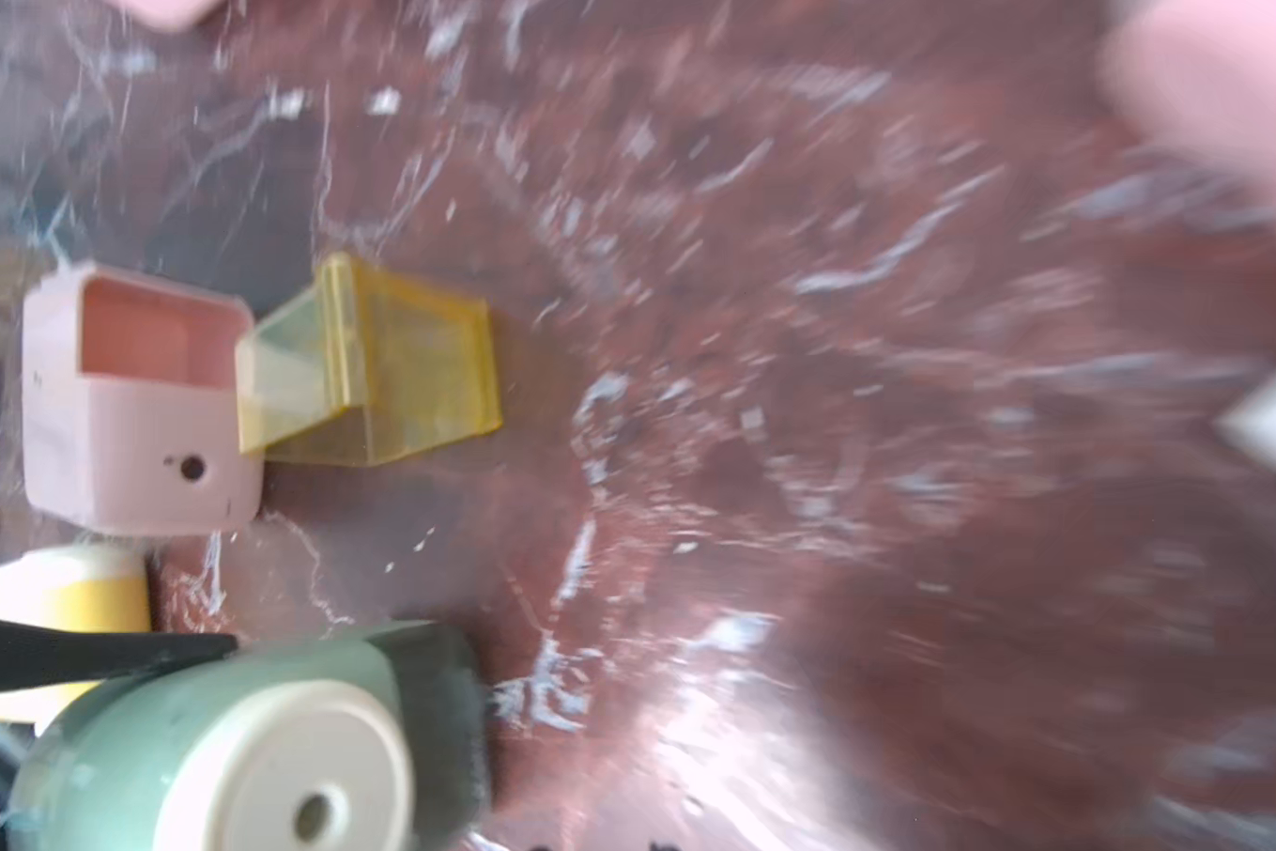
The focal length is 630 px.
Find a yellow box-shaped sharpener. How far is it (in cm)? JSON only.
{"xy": [365, 369], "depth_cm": 14.1}
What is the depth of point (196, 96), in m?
0.26
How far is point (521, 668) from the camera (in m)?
0.18
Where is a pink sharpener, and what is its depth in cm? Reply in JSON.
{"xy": [134, 459], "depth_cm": 19.8}
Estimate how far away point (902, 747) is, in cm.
12.5
